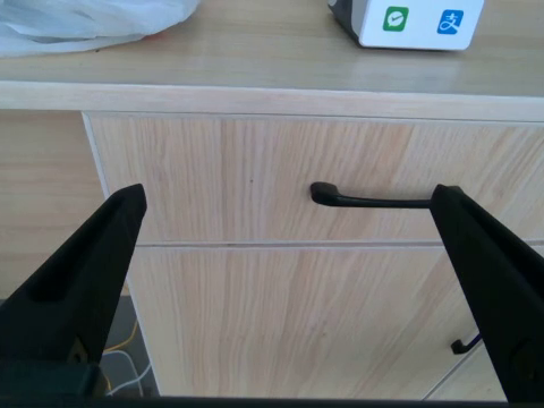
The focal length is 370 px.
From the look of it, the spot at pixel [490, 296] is 3.8 inches from the camera.
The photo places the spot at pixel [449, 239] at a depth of 4.7 inches.
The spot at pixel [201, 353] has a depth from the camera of 18.3 inches.
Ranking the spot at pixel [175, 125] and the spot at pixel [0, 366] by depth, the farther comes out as the spot at pixel [175, 125].
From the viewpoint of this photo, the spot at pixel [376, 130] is 10.1 inches away.
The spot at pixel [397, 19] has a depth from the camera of 11.2 inches.
